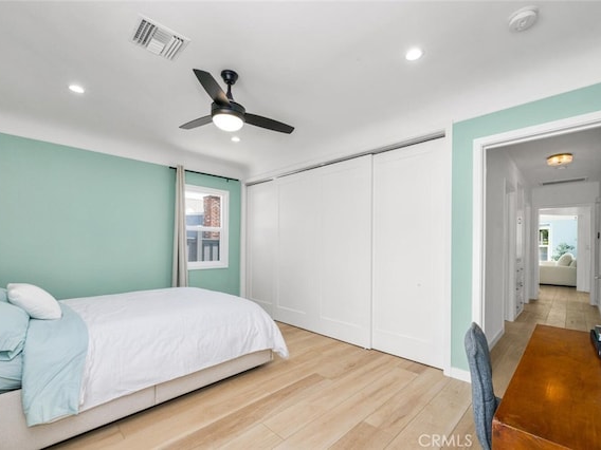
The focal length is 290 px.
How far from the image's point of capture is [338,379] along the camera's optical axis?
267 cm

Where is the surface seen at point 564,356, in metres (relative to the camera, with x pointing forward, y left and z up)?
(1.30, -1.21, -0.60)

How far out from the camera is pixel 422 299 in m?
3.00

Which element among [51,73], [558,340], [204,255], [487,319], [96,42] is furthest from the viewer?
[204,255]

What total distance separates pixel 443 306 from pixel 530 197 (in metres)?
5.70

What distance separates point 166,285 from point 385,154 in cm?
360

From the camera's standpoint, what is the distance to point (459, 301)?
268 cm

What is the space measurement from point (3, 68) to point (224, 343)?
285 cm

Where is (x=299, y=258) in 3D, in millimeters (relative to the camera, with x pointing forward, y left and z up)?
(4368, 3, -505)

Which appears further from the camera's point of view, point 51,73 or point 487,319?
point 487,319

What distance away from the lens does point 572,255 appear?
31.5 ft

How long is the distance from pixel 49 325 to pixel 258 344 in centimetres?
158

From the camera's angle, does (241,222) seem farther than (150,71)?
Yes

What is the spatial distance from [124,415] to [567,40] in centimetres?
396

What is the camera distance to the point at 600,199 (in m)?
5.01

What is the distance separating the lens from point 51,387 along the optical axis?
1.72 meters

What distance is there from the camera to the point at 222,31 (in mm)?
1872

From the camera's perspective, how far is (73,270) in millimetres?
3546

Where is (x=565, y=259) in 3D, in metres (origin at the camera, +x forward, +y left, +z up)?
(8.49, -7.95, -1.03)

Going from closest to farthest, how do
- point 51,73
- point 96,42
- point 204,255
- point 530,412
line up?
point 530,412, point 96,42, point 51,73, point 204,255

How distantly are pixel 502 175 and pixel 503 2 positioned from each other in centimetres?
281

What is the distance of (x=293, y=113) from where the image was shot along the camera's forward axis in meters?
3.10

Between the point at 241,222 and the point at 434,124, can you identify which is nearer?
the point at 434,124
